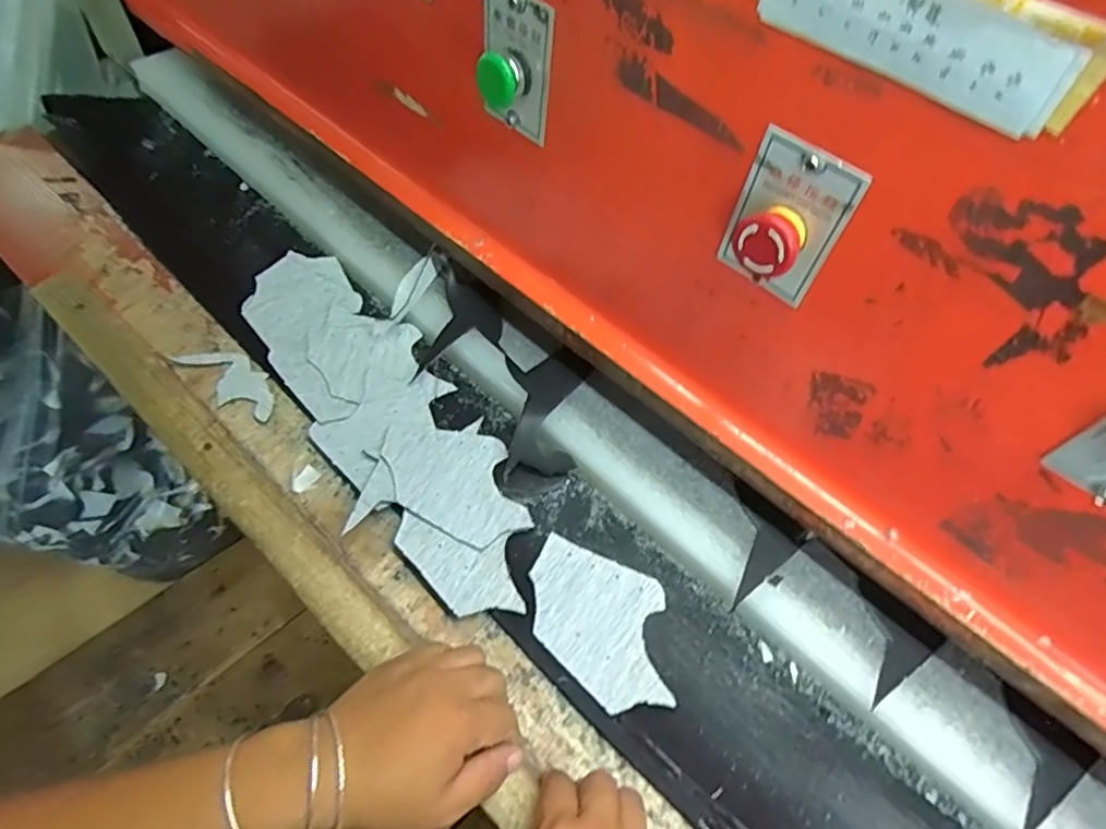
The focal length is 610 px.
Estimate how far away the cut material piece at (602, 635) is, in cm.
47.2
